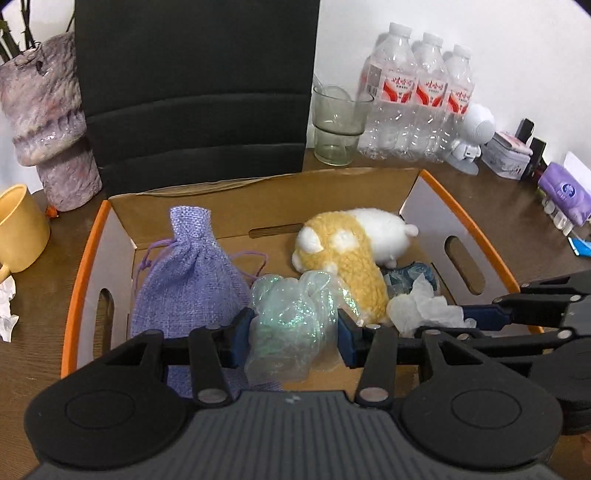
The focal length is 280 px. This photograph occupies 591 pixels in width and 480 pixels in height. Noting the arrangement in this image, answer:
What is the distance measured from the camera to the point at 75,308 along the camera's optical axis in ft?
0.444

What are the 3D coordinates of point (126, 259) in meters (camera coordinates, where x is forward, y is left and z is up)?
(0.234, 0.162, -0.012)

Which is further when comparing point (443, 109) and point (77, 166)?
point (443, 109)

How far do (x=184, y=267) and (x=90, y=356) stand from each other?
9.6cm

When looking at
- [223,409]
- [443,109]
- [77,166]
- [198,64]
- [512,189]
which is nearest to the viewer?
[223,409]

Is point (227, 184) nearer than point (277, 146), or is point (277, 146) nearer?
point (227, 184)

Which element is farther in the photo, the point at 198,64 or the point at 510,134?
the point at 510,134

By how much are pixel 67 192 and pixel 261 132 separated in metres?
0.277

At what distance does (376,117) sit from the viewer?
36.6 cm

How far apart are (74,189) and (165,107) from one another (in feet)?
0.595

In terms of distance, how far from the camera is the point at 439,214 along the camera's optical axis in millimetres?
260

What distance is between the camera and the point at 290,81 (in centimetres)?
24.8

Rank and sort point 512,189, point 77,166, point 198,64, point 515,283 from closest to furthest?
point 515,283
point 198,64
point 77,166
point 512,189

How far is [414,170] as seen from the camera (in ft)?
0.906

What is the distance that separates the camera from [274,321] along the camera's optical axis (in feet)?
0.421

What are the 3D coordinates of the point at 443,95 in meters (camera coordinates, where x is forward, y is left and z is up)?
(0.340, -0.235, 0.240)

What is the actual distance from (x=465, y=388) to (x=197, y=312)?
4.97 inches

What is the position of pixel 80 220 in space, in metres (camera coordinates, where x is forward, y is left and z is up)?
(0.287, 0.284, 0.036)

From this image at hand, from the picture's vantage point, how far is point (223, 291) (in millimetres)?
152

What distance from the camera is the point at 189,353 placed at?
0.079m

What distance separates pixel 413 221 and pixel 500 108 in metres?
0.427

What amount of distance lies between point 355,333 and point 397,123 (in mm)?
378

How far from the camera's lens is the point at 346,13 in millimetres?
278
